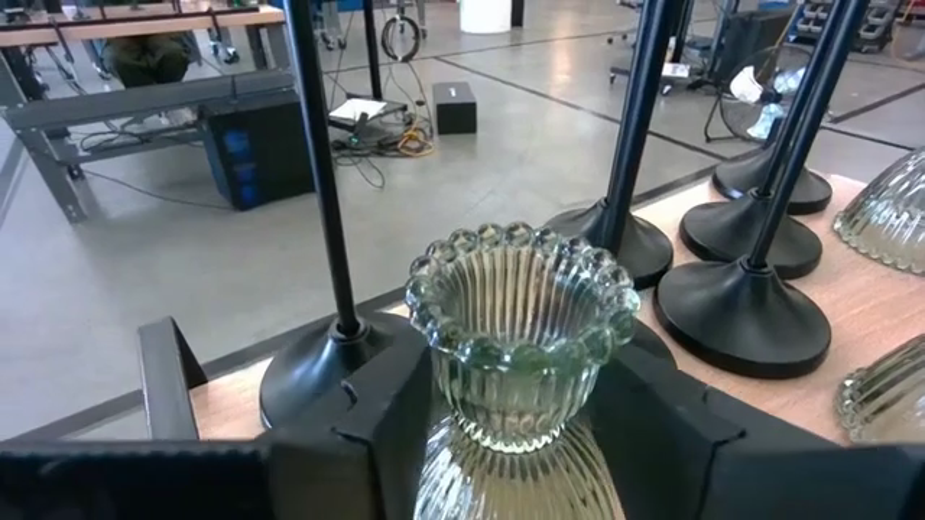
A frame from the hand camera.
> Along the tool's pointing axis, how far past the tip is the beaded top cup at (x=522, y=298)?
0.9 cm
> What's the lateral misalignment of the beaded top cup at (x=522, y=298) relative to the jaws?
0.4 cm right
